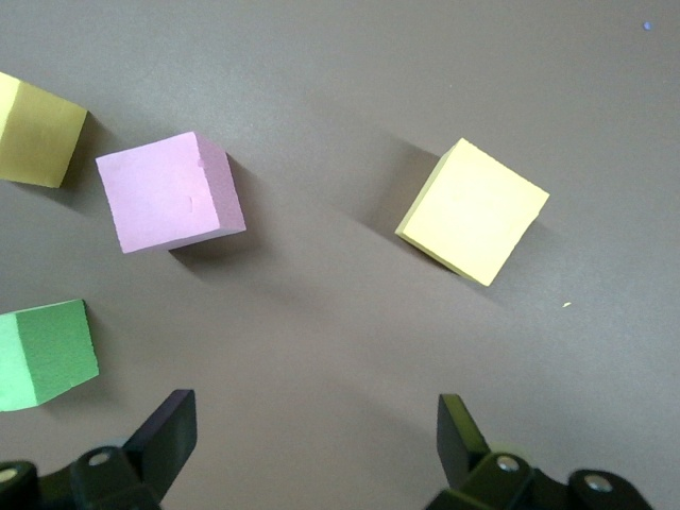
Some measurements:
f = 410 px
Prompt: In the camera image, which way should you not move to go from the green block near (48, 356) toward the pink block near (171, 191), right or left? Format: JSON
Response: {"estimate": "left"}

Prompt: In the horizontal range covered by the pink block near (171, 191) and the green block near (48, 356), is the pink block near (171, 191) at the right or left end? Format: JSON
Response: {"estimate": "right"}

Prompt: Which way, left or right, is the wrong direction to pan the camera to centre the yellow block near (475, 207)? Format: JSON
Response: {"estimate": "left"}

